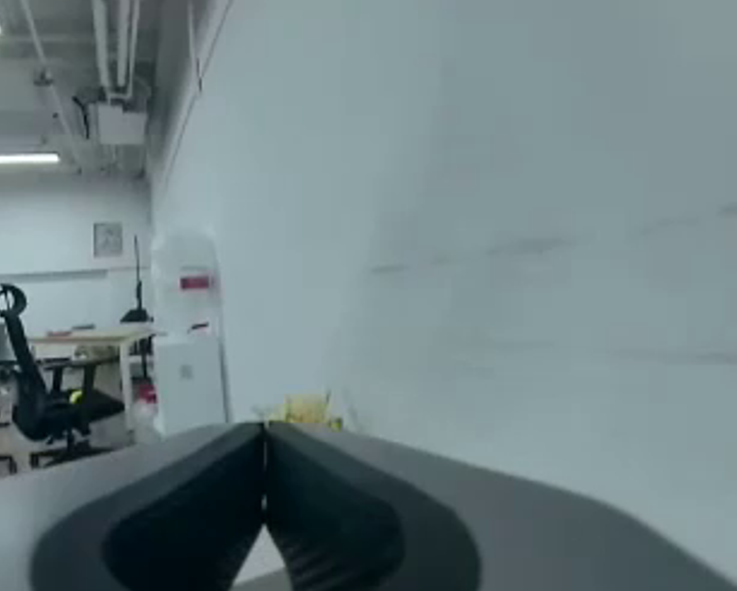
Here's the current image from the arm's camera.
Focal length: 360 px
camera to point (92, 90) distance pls 208.6 centimeters.
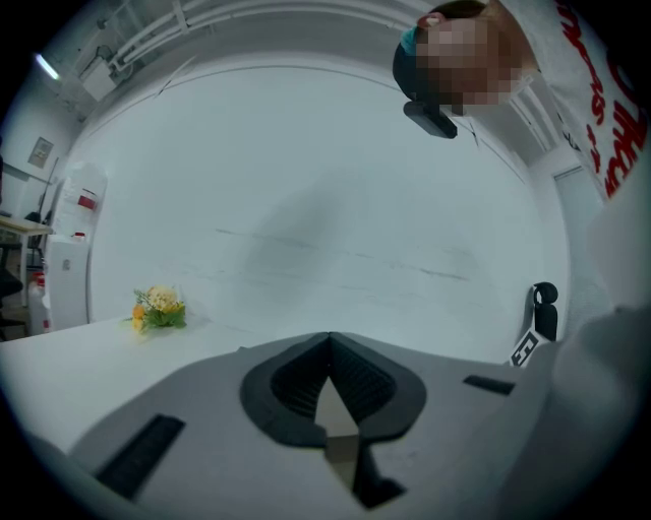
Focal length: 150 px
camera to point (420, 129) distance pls 54.4 centimeters.
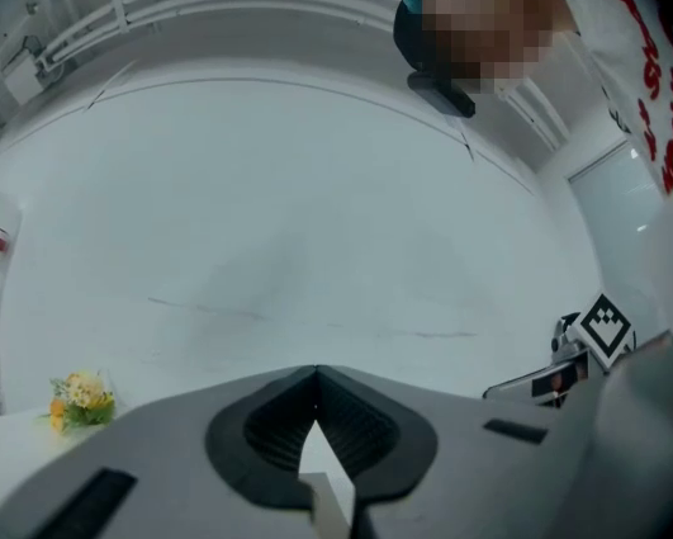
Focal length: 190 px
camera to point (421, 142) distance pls 78.0 centimeters.
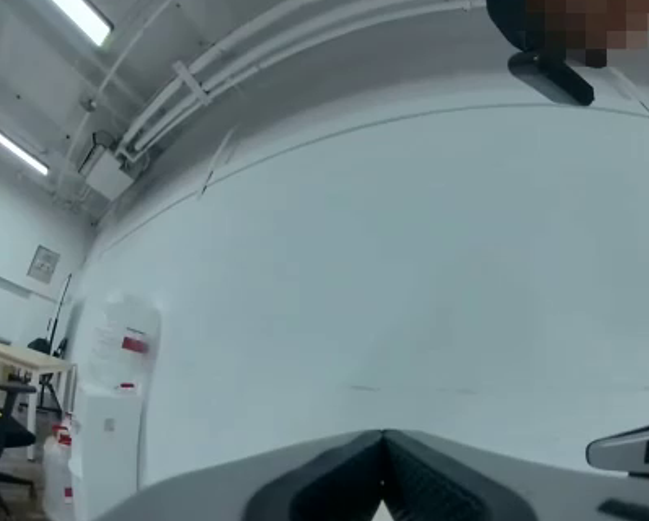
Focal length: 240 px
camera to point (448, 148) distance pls 75.1 centimeters.
